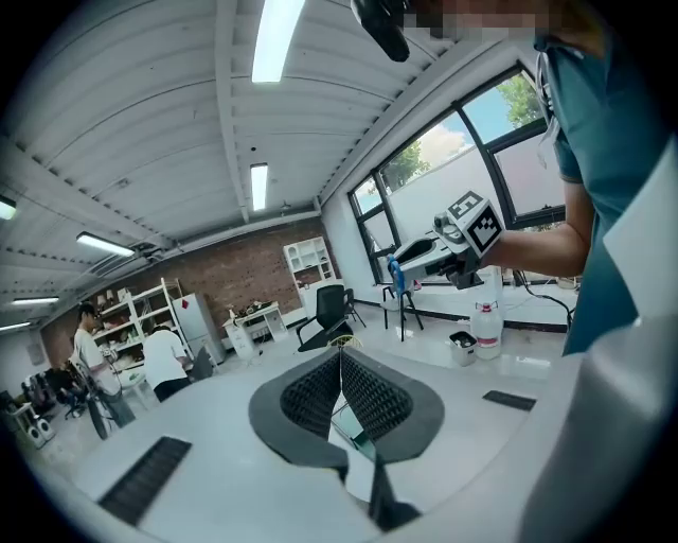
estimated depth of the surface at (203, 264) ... 315.6 centimeters.
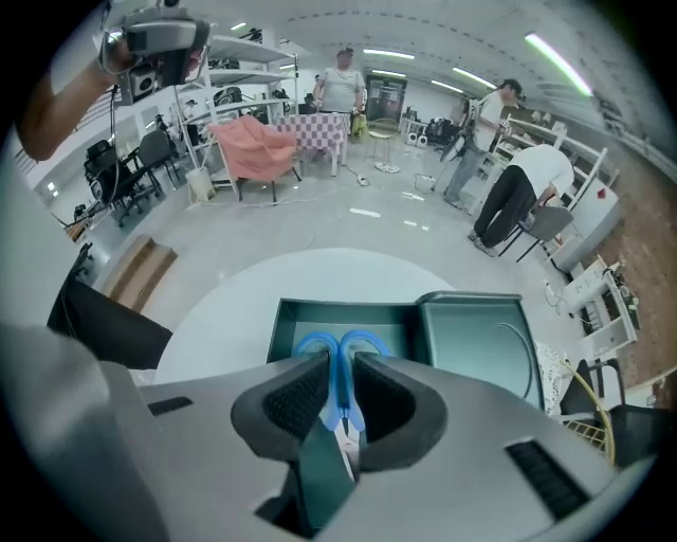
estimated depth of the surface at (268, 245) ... 124.1 centimeters.
